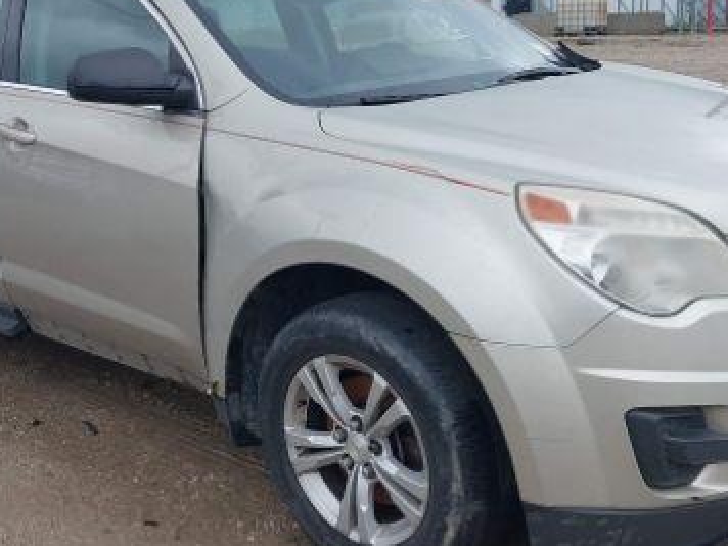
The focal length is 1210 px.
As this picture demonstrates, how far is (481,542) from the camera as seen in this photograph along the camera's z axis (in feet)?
10.3

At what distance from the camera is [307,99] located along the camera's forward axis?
11.8 feet

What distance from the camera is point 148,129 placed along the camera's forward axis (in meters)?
3.78

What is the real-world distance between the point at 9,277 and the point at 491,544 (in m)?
2.15

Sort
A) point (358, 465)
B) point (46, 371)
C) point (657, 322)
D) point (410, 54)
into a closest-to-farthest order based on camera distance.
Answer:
point (657, 322)
point (358, 465)
point (410, 54)
point (46, 371)

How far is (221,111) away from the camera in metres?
3.61

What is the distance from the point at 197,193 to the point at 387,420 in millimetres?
928

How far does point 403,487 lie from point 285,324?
644mm

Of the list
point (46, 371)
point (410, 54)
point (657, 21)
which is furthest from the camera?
point (657, 21)

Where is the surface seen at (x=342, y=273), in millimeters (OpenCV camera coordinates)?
(-60, 0, 3332)

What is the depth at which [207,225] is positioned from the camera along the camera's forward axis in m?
3.58

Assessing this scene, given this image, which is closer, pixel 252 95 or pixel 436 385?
pixel 436 385

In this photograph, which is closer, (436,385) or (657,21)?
(436,385)

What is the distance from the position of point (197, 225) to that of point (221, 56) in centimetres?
54

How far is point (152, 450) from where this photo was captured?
4377 mm

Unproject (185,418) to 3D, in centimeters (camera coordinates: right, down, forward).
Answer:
(-69, 56, 468)

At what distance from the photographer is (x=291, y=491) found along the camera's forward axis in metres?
3.52

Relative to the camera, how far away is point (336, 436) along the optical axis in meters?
3.36

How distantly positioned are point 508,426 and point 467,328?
25 cm

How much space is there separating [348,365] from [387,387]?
0.49ft

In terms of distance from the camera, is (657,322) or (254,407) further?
(254,407)

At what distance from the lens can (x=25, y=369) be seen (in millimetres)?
5301

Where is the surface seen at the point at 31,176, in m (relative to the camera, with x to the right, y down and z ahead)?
(-1.16, -0.34, 4.18)
